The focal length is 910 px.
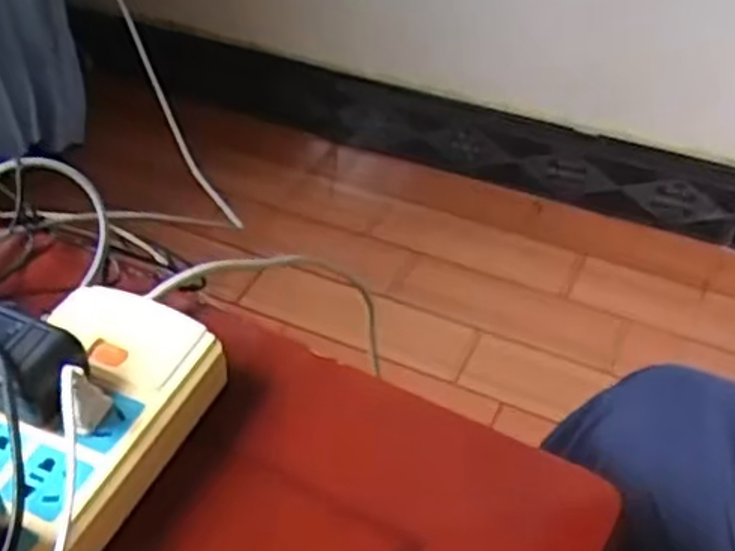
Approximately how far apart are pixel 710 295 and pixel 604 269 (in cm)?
13.9

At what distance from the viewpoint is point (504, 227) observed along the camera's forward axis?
1.404 m

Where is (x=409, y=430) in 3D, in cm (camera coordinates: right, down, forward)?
(2.2, 8.3, 48.6)

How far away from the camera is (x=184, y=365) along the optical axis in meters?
0.479

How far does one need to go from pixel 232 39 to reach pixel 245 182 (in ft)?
0.732

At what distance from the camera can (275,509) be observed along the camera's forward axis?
0.456 meters

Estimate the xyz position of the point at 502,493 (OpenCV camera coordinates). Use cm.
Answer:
(6.8, 11.0, 46.4)

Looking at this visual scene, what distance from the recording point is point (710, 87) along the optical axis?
3.950 ft

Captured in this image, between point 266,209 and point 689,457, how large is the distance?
2.996ft

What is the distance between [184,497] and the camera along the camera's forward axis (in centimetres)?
46.0

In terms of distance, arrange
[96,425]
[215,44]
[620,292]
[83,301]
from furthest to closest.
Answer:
[215,44]
[620,292]
[83,301]
[96,425]

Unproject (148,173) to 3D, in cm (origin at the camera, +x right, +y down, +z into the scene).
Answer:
(-35.4, -16.5, 145.1)

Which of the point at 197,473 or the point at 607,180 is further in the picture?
the point at 607,180

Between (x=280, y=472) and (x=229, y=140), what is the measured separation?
1.096 m

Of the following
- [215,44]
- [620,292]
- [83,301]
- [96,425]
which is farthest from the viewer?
[215,44]

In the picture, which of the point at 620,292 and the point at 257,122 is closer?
the point at 620,292

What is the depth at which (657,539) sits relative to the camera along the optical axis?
1.909 ft

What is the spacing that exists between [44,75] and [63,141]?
15.2 cm

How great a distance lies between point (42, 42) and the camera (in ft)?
4.270

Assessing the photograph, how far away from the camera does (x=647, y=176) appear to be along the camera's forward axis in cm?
135.3

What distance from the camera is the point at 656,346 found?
4.091 ft

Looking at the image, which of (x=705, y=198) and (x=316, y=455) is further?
(x=705, y=198)

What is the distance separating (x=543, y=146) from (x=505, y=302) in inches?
10.48
